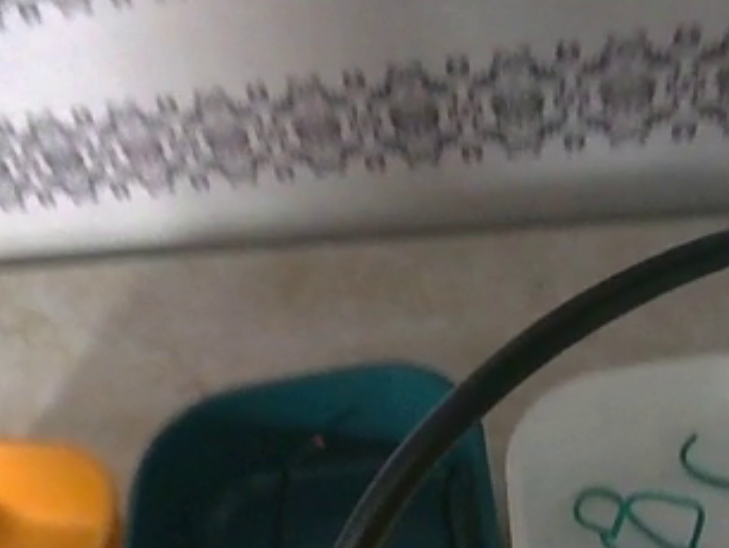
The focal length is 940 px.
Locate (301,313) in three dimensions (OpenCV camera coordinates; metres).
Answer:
(-0.039, 0.025, 0.576)

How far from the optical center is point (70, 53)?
57.3 cm

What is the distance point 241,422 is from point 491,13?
9.94 inches

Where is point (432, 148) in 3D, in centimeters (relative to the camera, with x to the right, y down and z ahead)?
(4.0, -7.4, 58.5)

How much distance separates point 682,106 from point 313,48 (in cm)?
20.6

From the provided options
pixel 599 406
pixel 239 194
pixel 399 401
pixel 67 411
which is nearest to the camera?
pixel 599 406

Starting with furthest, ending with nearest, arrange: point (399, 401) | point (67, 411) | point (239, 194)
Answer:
point (239, 194)
point (67, 411)
point (399, 401)

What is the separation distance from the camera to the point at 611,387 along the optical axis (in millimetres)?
410

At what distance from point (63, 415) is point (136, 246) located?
159 millimetres

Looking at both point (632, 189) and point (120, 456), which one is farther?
point (632, 189)

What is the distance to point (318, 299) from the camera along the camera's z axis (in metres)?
0.583

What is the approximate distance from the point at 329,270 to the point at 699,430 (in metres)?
0.254

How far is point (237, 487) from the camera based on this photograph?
1.554 ft

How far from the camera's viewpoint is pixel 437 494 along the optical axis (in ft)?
1.493

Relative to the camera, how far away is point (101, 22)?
555mm

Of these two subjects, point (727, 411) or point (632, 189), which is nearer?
point (727, 411)

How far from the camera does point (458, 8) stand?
520mm

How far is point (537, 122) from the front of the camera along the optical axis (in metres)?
0.562

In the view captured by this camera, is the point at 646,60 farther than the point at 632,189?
No

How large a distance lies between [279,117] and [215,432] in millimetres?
215

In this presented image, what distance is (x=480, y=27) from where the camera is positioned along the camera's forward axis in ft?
1.726

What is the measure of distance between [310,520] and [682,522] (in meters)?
0.174

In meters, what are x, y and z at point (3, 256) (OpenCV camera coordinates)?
(-0.276, -0.014, 0.705)
